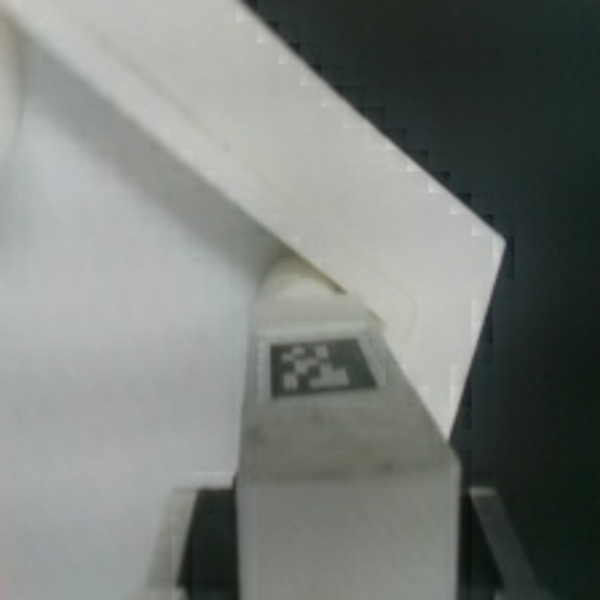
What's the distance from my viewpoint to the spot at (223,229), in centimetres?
14.5
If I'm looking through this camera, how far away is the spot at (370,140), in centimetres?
11.8
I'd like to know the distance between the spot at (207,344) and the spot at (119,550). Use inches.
2.2
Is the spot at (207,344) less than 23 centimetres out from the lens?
yes
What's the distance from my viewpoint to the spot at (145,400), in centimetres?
15.2
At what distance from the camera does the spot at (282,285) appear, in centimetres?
13.2
